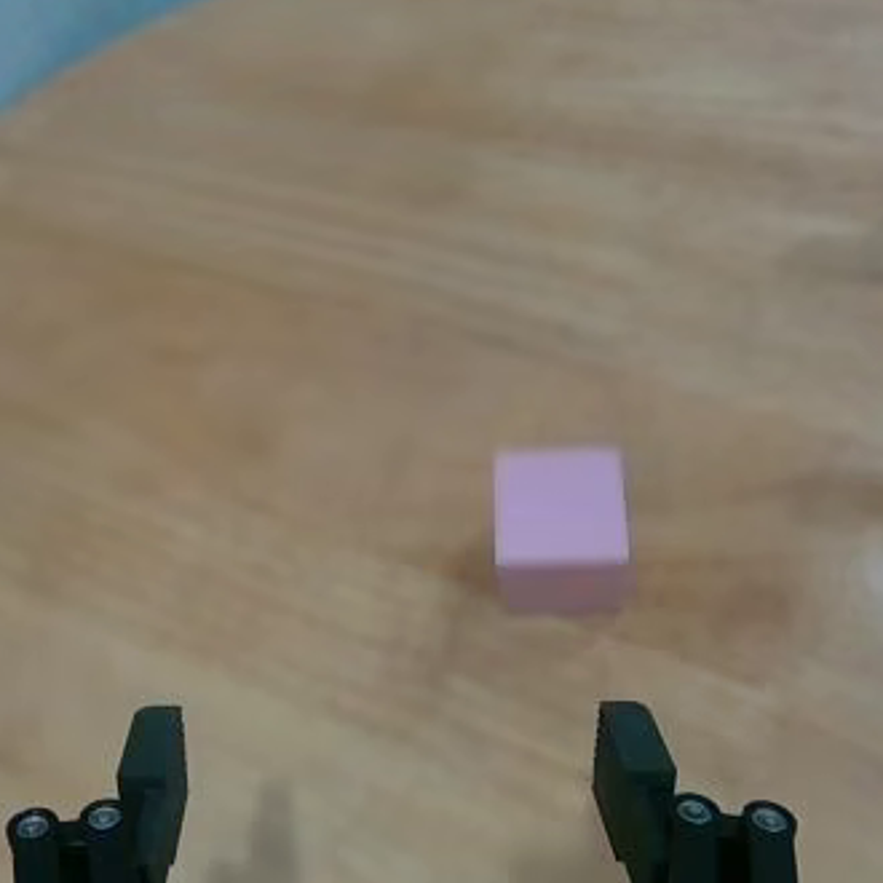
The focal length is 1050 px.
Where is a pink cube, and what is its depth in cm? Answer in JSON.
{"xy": [560, 515], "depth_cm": 24.6}
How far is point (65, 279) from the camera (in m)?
0.365
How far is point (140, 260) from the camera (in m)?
0.362
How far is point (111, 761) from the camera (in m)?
0.268
